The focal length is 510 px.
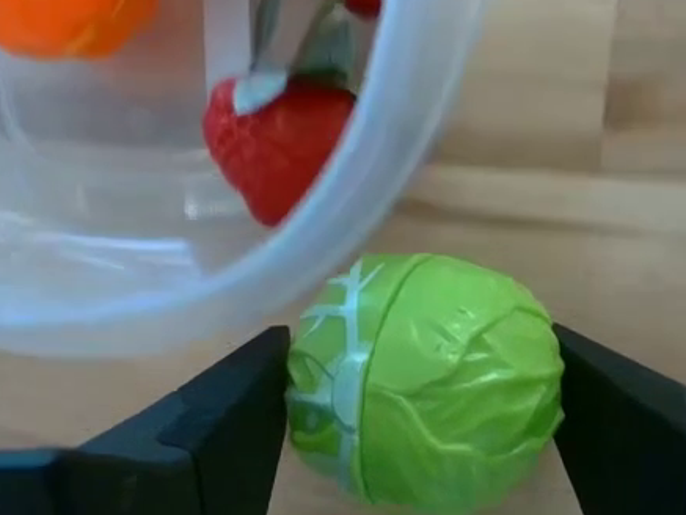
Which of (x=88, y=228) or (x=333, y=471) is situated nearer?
(x=333, y=471)

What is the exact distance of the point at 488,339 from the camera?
7.9cm

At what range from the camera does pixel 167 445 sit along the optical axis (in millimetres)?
62

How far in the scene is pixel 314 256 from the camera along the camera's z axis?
12.2 cm

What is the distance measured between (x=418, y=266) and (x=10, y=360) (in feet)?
0.45

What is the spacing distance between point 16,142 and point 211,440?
5.07 inches

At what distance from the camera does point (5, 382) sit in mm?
161

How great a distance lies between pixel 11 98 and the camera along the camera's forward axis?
6.00 inches

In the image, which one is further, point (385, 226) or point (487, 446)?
point (385, 226)

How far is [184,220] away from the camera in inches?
5.35

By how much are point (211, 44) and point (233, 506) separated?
0.354 ft

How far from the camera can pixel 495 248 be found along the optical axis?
4.46 inches

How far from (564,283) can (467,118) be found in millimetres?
42

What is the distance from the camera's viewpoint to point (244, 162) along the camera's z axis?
0.11 m

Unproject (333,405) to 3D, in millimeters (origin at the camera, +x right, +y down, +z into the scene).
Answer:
(-1, 24, 82)

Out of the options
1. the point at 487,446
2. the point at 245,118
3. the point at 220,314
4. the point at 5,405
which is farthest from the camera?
the point at 5,405

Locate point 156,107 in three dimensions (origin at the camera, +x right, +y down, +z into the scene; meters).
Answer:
(-0.049, -0.039, 0.137)

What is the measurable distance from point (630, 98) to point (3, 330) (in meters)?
0.18

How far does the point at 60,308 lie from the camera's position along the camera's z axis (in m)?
0.15

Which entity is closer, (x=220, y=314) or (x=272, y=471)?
(x=272, y=471)

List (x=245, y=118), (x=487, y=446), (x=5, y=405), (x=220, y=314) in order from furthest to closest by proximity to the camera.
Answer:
(x=5, y=405) > (x=220, y=314) > (x=245, y=118) > (x=487, y=446)

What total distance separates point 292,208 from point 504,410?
0.06m

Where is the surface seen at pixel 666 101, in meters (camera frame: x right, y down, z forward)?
(0.066, -0.032, 0.101)
